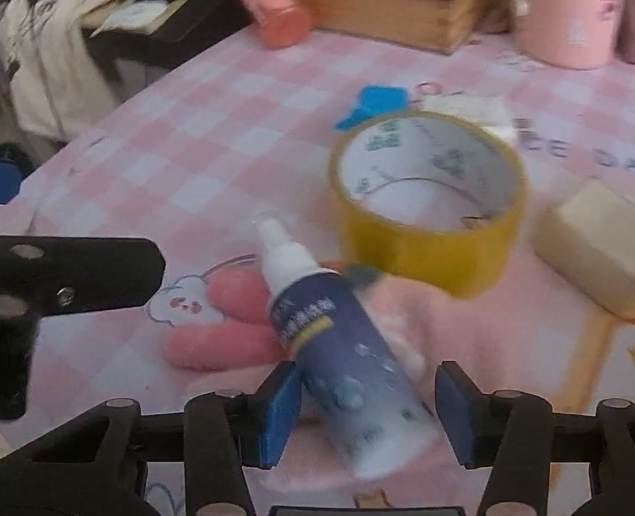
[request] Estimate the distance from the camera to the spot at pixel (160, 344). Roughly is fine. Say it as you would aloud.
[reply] Two hundred ten millimetres.
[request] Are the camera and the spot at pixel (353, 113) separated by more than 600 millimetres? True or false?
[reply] False.
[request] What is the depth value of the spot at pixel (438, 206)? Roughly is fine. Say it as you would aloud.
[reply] Two hundred forty-one millimetres.
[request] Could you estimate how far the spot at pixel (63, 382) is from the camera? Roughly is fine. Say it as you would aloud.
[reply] Two hundred three millimetres.
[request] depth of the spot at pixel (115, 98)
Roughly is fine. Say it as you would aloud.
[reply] Five hundred sixty-four millimetres.
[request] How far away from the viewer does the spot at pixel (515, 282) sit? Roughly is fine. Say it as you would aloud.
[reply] Two hundred five millimetres.
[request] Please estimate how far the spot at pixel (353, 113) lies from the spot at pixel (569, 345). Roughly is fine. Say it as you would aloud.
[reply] One hundred sixty-five millimetres.
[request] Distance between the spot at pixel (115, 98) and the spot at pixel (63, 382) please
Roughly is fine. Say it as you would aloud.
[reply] Four hundred sixty-four millimetres.
